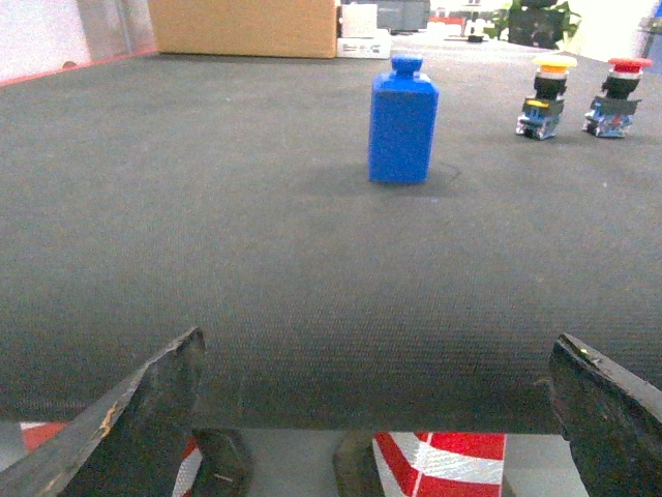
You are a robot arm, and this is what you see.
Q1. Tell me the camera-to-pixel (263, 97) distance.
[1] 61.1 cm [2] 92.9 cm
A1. [1] 61.1 cm

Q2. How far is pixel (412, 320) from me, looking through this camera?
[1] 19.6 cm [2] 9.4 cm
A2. [1] 19.6 cm

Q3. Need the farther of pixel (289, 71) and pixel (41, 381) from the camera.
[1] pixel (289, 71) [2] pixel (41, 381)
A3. [1] pixel (289, 71)

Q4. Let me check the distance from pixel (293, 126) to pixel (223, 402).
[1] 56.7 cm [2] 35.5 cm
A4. [2] 35.5 cm

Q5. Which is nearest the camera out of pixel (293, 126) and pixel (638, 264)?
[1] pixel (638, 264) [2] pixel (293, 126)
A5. [1] pixel (638, 264)

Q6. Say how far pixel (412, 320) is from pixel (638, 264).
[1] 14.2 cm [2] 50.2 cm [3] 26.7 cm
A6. [1] 14.2 cm

